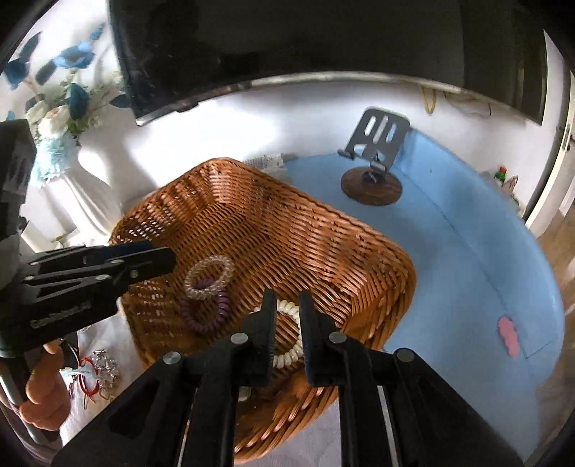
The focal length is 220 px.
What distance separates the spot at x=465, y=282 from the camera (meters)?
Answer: Estimated at 0.190m.
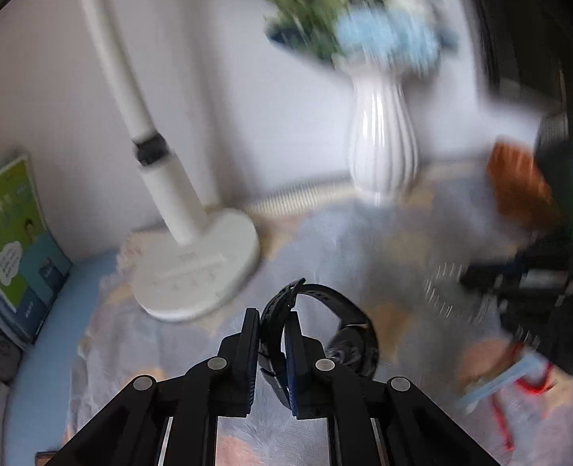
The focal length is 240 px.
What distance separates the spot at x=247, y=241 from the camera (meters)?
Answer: Estimated at 0.248m.
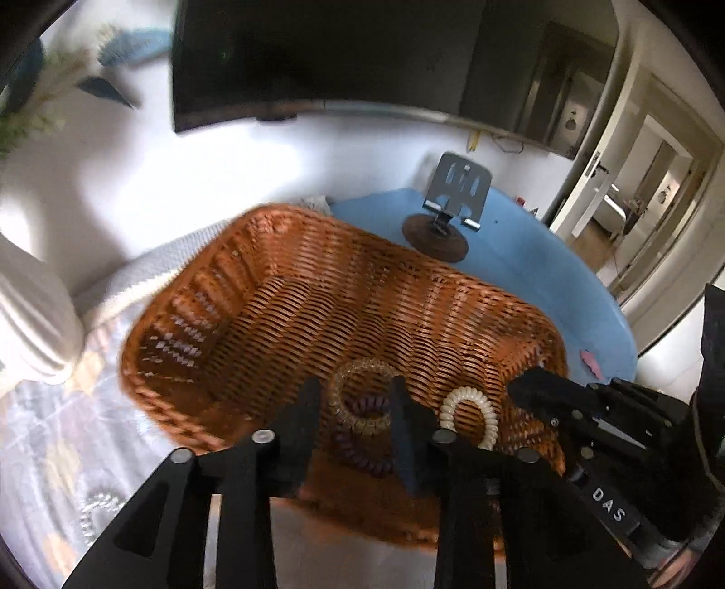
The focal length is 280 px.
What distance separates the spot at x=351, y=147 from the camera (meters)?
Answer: Estimated at 0.302m.
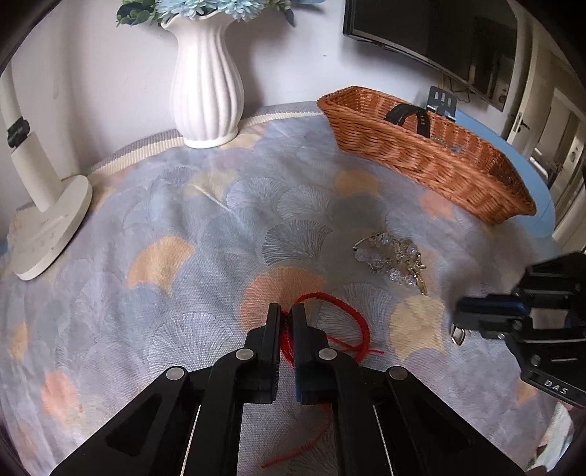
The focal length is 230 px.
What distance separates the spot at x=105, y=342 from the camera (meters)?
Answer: Estimated at 0.104m.
